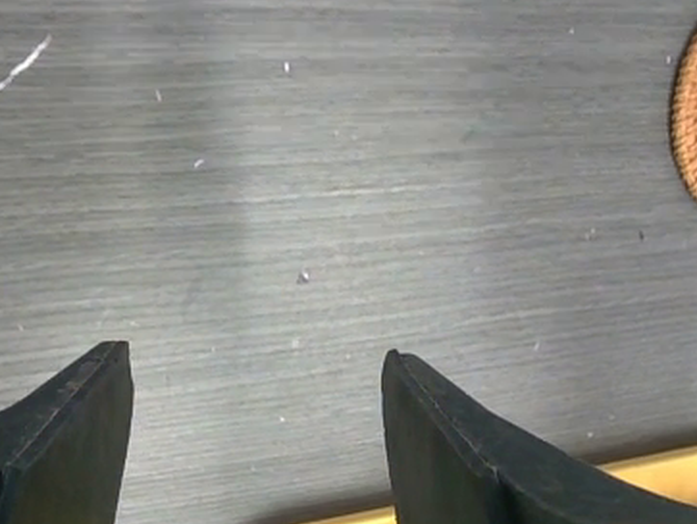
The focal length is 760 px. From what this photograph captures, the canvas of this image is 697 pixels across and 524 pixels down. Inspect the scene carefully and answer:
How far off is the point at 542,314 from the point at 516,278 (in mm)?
20

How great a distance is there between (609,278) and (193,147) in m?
0.176

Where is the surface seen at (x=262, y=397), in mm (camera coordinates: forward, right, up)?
(267, -31, -48)

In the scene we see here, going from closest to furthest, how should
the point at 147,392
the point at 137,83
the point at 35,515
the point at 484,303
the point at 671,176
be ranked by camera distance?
the point at 35,515 → the point at 137,83 → the point at 147,392 → the point at 484,303 → the point at 671,176

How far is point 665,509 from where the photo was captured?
7.3cm

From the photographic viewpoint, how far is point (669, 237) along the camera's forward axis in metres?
0.321

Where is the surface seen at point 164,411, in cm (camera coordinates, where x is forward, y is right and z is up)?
(25.4, -6.3, -5.1)

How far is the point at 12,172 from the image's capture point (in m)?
0.221

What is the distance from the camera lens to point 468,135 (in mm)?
277

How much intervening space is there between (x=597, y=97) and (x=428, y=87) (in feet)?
0.232

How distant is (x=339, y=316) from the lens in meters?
0.272

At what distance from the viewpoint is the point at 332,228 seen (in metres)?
0.264

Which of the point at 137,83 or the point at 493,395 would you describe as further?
the point at 493,395

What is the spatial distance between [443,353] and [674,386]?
0.380ft

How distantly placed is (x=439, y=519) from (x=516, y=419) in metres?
0.215

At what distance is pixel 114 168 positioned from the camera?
0.761ft

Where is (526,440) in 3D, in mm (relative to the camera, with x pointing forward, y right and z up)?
(99, 23, -23)

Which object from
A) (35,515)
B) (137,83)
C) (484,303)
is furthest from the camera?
(484,303)

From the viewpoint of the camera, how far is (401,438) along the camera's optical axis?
0.427 ft

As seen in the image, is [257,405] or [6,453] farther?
[257,405]

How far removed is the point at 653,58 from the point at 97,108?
208mm

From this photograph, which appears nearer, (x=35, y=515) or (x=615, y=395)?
(x=35, y=515)

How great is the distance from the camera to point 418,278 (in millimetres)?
281
